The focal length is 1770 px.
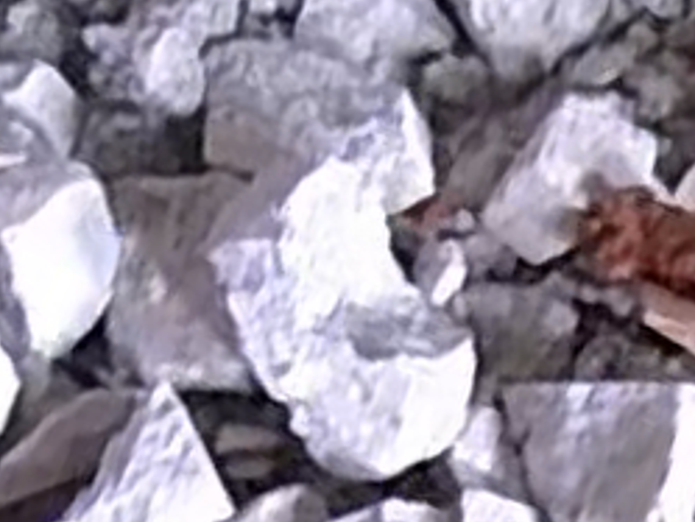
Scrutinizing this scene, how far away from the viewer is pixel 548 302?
0.628 m

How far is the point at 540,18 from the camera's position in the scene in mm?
674

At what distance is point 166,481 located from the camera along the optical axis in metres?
0.570

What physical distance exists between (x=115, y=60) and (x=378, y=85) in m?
0.094

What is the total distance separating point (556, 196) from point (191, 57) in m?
0.142

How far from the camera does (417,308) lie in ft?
2.024

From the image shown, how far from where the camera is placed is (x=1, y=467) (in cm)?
60.1

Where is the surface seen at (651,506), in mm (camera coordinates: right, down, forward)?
(97, 78, 556)

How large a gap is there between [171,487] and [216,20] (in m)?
0.190

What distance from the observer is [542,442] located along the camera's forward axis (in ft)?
1.945

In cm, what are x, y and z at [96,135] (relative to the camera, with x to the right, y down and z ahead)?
(-9.0, -4.5, 64.9)

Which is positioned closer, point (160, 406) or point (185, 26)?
point (160, 406)

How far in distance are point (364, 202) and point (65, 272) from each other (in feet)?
0.340

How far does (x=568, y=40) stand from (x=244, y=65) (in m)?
0.126

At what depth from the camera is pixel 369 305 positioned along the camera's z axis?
596mm

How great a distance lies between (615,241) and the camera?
60.4 centimetres

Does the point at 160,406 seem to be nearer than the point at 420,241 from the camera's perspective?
Yes

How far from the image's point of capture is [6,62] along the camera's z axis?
66.6 cm

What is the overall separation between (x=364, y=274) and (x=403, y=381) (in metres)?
0.051

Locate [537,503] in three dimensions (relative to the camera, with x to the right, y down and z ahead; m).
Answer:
(0.063, 0.081, 0.588)
